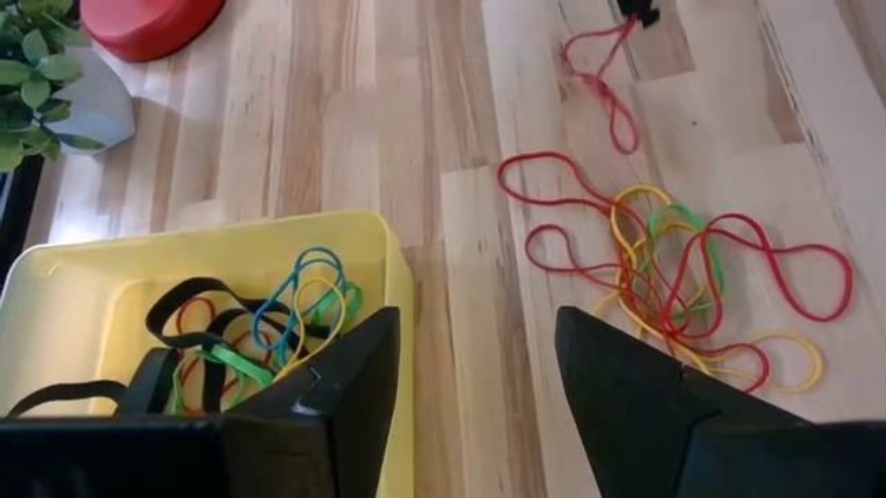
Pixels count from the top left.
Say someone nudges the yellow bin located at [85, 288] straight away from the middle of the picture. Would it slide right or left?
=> left
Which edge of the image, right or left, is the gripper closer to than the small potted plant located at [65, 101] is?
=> right
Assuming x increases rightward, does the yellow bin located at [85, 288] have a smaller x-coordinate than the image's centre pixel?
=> yes
